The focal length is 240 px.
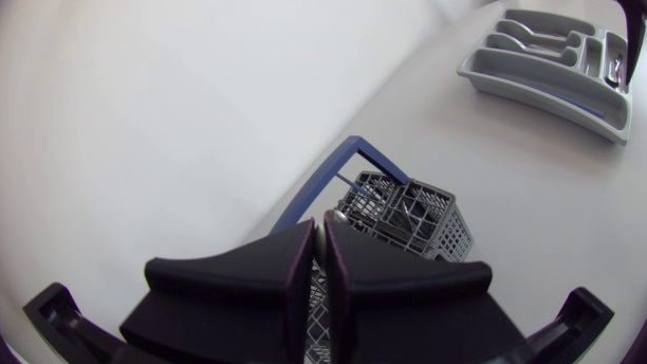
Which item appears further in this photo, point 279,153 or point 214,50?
point 279,153

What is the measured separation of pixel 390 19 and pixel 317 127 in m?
0.414

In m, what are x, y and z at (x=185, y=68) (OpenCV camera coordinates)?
(-0.344, -0.277, 0.476)

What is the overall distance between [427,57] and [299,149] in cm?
46.4

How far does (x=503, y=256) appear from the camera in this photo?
22.5 centimetres

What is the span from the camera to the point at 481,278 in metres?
0.041

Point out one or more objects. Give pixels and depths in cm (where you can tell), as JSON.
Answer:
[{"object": "blue handle", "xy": [332, 164], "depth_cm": 20.6}, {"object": "basket", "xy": [416, 218], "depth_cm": 22.2}, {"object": "thin silvery utensil handle", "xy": [319, 237]}]

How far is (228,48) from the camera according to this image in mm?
495

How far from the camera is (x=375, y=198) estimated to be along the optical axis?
27.3 centimetres

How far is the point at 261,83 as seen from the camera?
564 mm

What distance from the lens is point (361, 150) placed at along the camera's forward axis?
0.218 meters

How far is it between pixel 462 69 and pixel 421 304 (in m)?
0.470

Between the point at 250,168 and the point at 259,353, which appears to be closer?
the point at 259,353

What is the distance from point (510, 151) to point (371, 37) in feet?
1.691

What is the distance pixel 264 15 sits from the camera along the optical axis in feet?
1.597

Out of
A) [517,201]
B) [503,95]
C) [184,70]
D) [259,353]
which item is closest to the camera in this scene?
[259,353]

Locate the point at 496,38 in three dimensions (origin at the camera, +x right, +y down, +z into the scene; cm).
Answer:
(37.3, -29.4, 34.1)

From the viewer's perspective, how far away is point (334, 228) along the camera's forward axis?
92 millimetres
